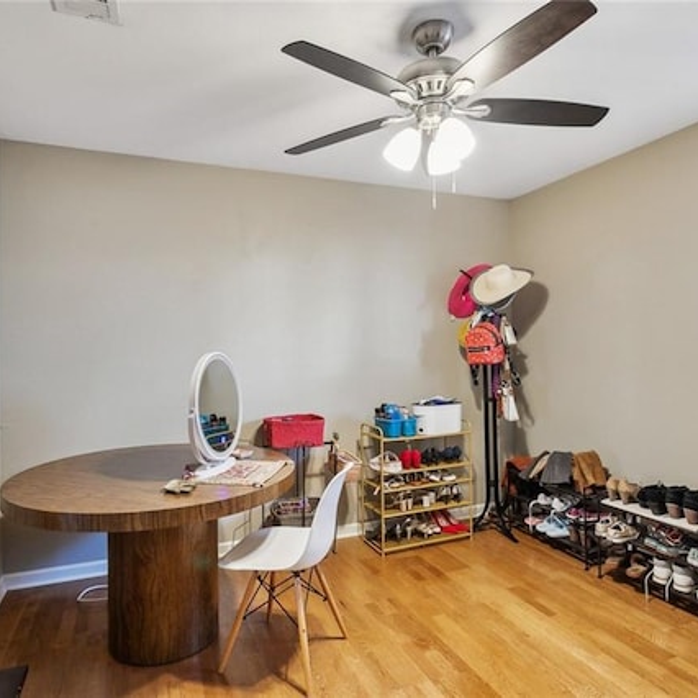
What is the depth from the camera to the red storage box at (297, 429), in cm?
299.0
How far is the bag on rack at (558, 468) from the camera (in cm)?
317.4
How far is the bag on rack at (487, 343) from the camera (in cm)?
332.4
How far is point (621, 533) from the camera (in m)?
2.730
